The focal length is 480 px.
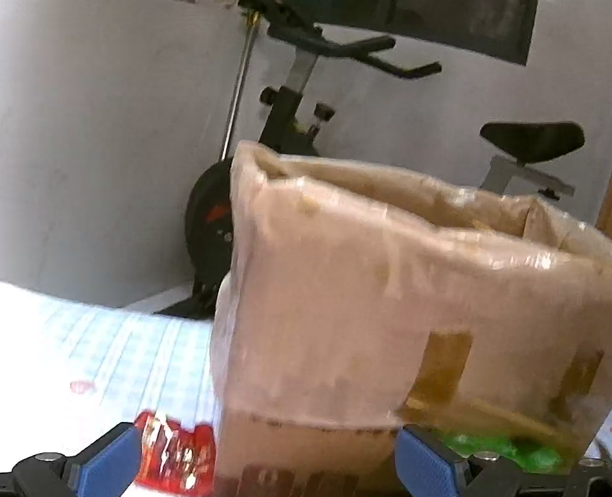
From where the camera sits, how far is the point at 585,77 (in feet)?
3.56

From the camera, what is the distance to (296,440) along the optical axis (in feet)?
0.93

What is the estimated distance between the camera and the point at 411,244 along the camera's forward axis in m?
0.24

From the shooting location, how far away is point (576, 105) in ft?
3.66

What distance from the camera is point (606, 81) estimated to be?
1.05 meters

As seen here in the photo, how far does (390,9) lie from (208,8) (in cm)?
58.3

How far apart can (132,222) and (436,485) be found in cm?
142.7

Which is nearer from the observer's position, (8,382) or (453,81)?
(8,382)

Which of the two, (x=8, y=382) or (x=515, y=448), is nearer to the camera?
(x=515, y=448)

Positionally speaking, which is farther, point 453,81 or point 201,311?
point 201,311

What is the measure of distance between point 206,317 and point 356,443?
1.24m

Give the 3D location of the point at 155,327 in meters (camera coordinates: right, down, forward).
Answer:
(-0.171, 0.087, 0.524)

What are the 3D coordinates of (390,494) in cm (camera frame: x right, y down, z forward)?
(6.4, 17.2, 30.9)

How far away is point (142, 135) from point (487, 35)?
105.3cm

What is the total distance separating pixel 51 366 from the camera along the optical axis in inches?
16.32

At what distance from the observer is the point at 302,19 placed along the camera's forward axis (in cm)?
125.3

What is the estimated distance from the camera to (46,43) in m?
0.99

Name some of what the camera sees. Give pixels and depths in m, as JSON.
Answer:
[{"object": "tall cardboard box", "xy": [407, 332], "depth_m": 0.260}, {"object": "light checked cloth", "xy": [19, 371], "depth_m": 0.393}, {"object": "green packet", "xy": [534, 458], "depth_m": 0.279}, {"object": "red wrapper", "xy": [174, 459], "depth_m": 0.334}, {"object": "exercise bike", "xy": [297, 138], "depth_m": 1.272}]
